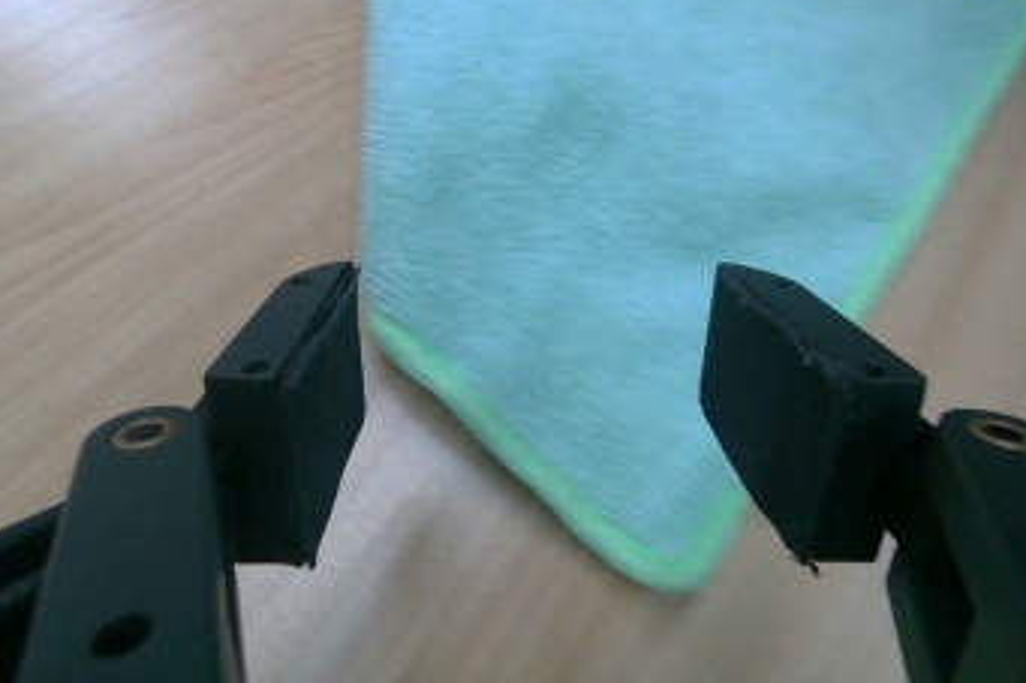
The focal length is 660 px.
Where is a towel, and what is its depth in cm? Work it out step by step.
Pixel: (651, 118)
Opposite edges: (370, 6), (868, 306)
Span in the image = √((868 − 370)² + (306 − 6)²) = 581 px
Physical span ≈ 18.4 cm
Distance from the camera = focal length × physical span / span in the image = 660 × 18.4 / 581 = 20.9 cm
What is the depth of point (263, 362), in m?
0.078
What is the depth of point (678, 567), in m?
0.143
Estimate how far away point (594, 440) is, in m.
0.156
